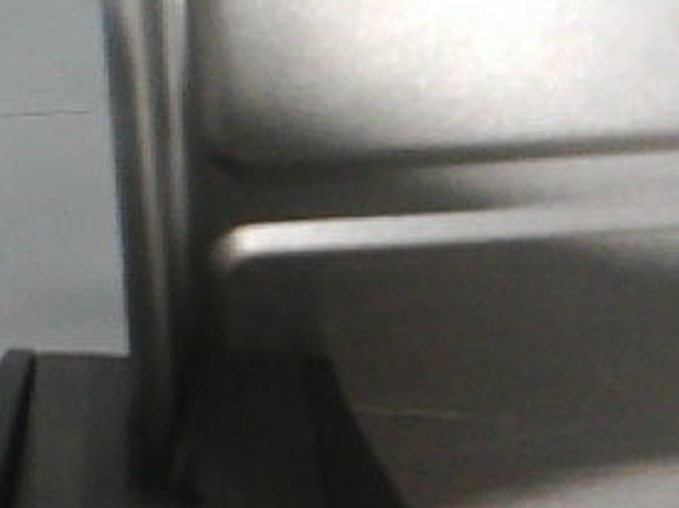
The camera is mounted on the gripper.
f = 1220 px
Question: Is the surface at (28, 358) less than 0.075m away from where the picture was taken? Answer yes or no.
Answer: no

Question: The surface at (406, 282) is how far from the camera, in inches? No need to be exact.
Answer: 5

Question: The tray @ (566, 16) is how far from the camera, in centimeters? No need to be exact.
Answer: 11

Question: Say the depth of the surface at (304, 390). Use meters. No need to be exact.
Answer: 0.10

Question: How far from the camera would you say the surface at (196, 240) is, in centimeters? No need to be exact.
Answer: 10

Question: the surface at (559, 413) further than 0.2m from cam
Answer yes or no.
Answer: no

